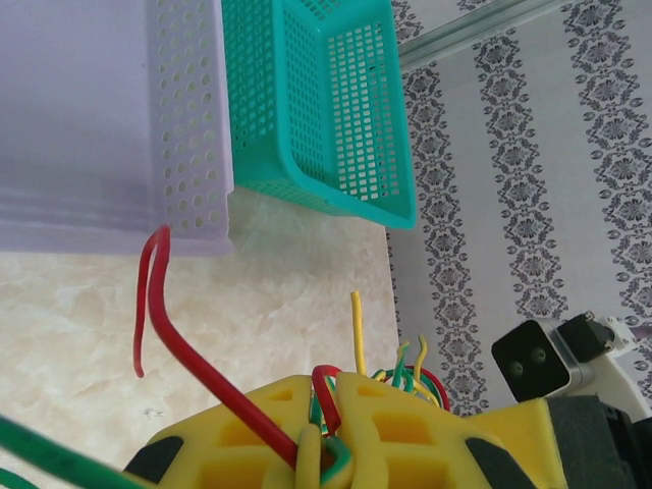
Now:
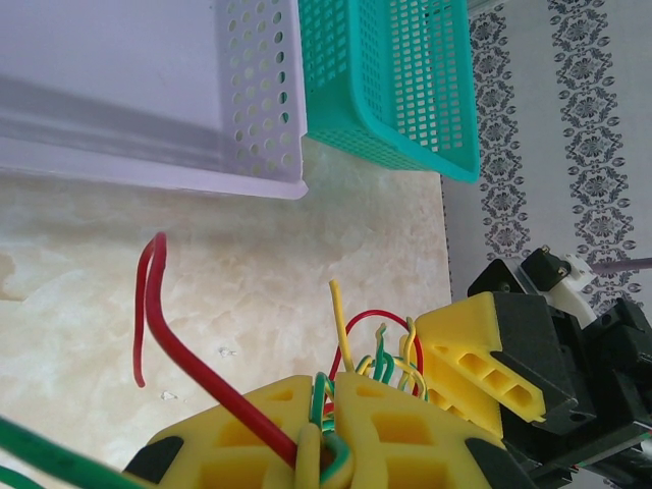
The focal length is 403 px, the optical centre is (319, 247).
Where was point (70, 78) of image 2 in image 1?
out of view
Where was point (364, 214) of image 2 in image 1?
[305, 260]
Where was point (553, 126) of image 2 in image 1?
[486, 172]
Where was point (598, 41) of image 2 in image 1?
[519, 97]
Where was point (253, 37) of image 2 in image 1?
[183, 96]
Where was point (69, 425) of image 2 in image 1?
out of view
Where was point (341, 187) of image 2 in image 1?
[281, 235]
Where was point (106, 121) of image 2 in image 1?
[22, 180]
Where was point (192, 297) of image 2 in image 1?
[115, 358]
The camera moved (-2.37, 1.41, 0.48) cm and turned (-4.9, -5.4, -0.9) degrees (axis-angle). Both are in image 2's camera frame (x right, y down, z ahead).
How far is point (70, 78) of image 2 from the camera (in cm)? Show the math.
Match in image 1: out of view, so can't triangulate
Depth by eye ≈ 23.4 cm
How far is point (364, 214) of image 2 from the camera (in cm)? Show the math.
Match in image 1: (305, 260)
Lens distortion: small
With the camera's turn undone = (305, 260) rotated by (4.9, 5.4, 0.9) degrees = (343, 226)
Disparity in x = 343 − 364 = -21 px
Pixels from centre = 343 − 319 = 24 px
Depth = (focal length × move right − pixels from centre × move ahead) ÷ disparity = (403 × (-2.37) − 24 × 0.48) ÷ (-21) = (-955.11 − 11.52) ÷ (-21) = -966.63 ÷ (-21) = 46.0 cm
